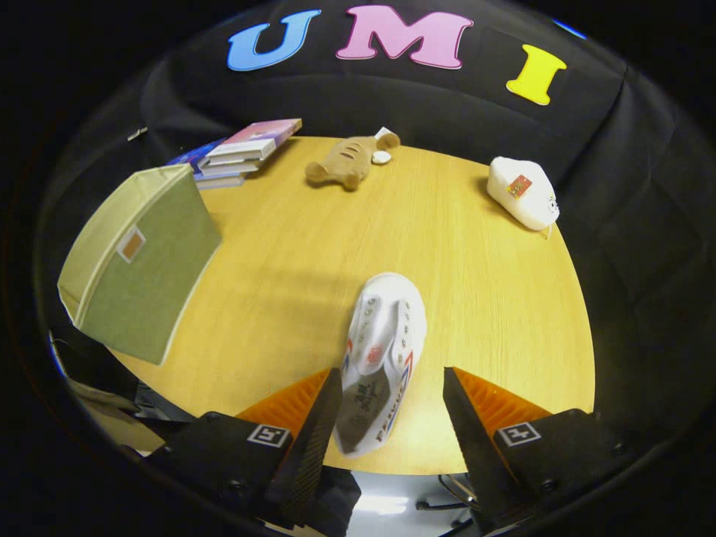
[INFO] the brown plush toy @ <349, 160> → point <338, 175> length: 1.7in
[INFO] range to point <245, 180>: 20.0in
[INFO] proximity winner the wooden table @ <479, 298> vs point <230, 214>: the wooden table @ <479, 298>
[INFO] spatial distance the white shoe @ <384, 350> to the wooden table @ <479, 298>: 7.0in
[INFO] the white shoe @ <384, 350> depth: 8.1in
